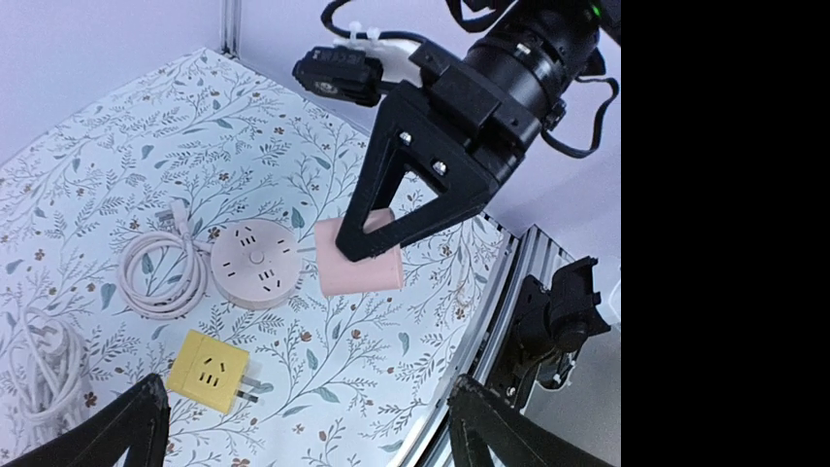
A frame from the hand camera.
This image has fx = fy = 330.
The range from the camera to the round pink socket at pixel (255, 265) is 349 millimetres.
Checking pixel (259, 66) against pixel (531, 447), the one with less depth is pixel (531, 447).
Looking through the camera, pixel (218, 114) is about 514 millimetres away.
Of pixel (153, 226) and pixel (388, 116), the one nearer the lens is pixel (388, 116).
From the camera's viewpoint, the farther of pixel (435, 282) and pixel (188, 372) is pixel (435, 282).
